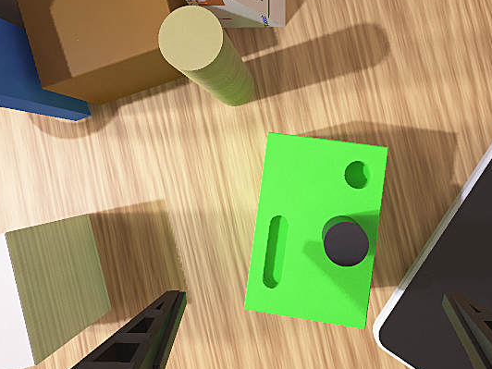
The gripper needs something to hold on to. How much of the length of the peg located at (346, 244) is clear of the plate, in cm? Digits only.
1.8
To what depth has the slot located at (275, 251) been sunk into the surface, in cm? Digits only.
0.5
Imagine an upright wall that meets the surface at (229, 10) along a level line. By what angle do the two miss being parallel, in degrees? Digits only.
0
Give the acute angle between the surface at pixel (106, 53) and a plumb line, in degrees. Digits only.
90
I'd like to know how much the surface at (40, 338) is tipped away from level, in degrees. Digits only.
90
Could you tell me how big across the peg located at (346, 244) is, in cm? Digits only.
1.8
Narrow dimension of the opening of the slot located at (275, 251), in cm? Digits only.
0.9
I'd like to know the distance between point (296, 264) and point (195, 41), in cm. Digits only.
10.7
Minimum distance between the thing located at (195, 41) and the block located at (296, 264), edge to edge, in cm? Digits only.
3.0
